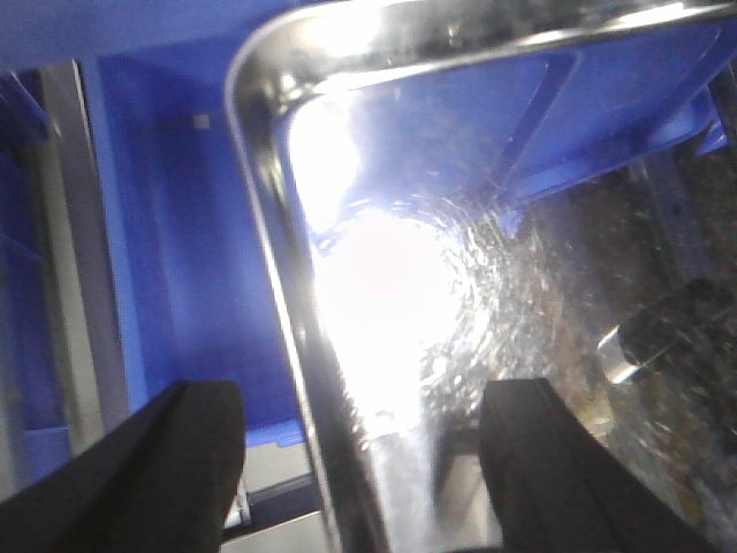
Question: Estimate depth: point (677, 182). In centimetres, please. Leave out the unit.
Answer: 26.7

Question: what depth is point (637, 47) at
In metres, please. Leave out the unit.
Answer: 0.184

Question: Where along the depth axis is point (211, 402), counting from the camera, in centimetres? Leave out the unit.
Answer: 10.7

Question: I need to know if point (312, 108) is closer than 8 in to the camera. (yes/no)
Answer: yes

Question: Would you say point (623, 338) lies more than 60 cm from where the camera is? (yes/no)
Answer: no

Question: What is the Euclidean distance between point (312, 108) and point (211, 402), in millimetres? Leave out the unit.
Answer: 84

